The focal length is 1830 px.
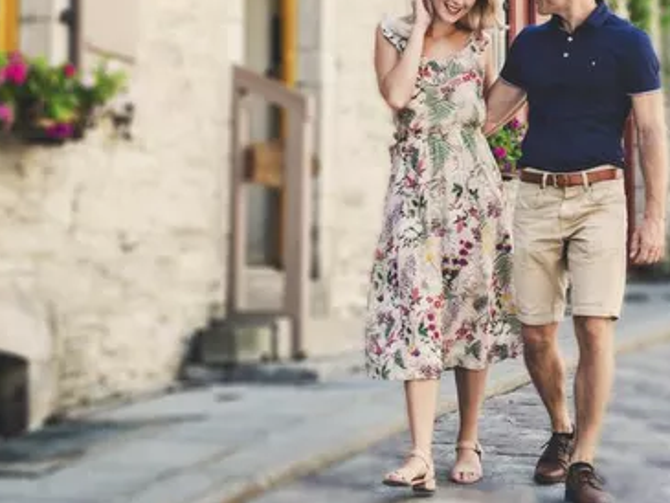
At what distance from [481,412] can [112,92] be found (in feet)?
20.9

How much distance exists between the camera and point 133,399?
8.41 metres

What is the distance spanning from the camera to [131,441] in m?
7.00

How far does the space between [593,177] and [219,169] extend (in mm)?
8062

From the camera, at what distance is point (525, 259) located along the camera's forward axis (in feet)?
4.23

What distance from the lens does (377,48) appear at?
1.39 m

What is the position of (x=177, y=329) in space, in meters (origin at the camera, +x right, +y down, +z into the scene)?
(-0.76, 0.38, 8.91)

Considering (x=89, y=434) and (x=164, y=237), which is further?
(x=164, y=237)

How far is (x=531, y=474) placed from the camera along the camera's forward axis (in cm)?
139

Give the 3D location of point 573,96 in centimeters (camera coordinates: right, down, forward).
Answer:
(17, -11, 132)

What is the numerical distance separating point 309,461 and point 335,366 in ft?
11.2

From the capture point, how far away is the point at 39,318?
7719mm

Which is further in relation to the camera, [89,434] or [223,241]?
[223,241]

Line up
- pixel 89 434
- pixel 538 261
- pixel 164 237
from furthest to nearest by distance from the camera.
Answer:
pixel 164 237, pixel 89 434, pixel 538 261

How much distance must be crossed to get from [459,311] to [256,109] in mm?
9291

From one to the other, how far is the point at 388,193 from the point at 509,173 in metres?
0.09

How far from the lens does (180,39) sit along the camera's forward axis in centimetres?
891

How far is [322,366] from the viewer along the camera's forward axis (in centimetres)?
877

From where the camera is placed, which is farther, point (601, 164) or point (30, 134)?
point (30, 134)

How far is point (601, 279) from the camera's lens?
1281mm

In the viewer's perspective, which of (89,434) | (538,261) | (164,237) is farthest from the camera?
(164,237)

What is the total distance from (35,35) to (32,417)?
1618mm

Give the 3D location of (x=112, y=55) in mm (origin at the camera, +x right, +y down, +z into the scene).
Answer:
(-996, -876, 8183)
